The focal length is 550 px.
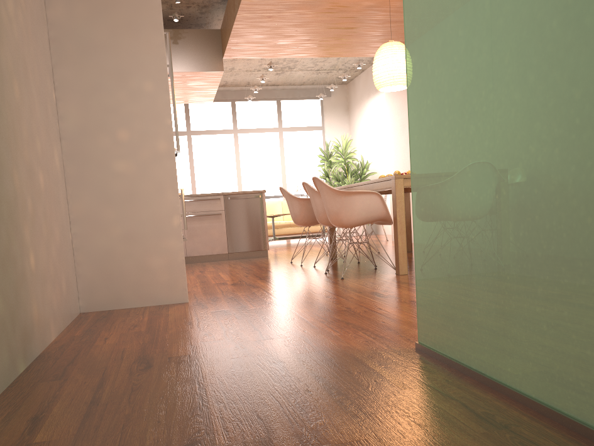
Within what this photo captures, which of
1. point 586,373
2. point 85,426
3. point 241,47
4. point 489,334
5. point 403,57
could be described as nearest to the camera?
point 586,373

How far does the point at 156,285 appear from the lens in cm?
378

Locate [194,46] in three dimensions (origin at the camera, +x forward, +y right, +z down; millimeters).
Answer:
(7992, -1429, -2439)

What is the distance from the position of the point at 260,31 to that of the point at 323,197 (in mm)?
3165

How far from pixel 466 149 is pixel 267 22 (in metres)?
5.47

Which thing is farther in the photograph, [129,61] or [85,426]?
[129,61]

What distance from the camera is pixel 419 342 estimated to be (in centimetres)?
216

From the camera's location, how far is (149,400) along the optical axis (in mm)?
1743

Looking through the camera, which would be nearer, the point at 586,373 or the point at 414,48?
the point at 586,373

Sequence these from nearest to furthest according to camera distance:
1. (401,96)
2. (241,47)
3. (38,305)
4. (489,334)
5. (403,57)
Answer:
(489,334) → (38,305) → (403,57) → (241,47) → (401,96)

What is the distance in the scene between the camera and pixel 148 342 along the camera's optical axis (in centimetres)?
261

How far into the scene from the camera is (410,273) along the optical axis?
15.2ft

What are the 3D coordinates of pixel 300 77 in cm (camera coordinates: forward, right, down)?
(1212, 8, -306)

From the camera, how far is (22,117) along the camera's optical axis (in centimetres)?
271

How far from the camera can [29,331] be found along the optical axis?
2388mm

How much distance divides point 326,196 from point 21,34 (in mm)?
2547

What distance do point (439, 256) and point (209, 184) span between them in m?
10.8

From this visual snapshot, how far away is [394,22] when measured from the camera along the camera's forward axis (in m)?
7.09

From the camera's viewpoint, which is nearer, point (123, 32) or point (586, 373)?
point (586, 373)

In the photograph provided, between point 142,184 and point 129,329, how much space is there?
1164 millimetres

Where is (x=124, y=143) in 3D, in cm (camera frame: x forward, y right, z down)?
(374, -115, -52)

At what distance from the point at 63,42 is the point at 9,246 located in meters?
1.90

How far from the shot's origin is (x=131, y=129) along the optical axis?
3750 millimetres
